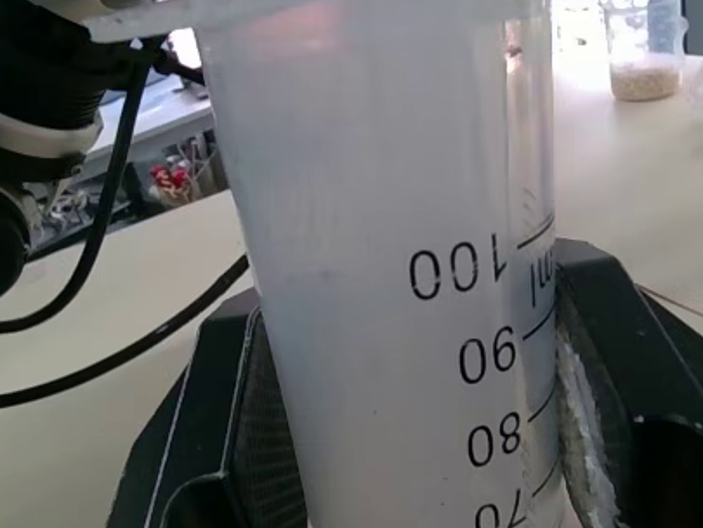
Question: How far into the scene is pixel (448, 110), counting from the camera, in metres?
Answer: approx. 0.065 m

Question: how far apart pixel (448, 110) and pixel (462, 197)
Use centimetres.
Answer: approx. 0.9 cm

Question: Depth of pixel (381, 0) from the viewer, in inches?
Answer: approx. 2.4 in

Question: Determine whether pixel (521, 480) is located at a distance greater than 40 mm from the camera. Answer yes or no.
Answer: yes

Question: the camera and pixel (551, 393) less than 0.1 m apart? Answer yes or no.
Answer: yes

